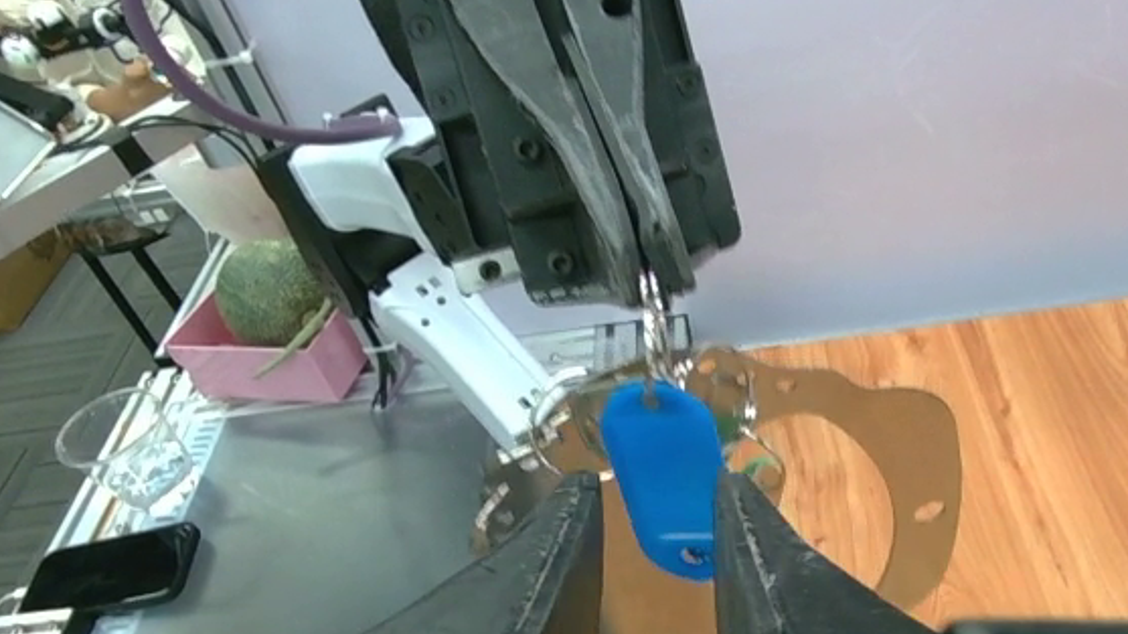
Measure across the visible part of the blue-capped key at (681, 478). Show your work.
Physical size ≈ 1.8 cm
Edge pixels: (622, 492), (721, 469)
Size in the image = √((721 - 622)² + (492 - 469)²) = 102 px
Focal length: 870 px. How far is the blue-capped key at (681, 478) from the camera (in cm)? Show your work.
Depth = focal length × physical size / size in the image = 870 × 1.8 / 102 = 15.4 cm
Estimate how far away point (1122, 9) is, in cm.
65.1
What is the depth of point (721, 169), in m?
0.234
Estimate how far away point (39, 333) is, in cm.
249.8
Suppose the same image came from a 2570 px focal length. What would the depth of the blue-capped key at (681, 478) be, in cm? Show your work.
Depth = focal length × physical size / size in the image = 2570 × 1.8 / 102 = 45.4 cm
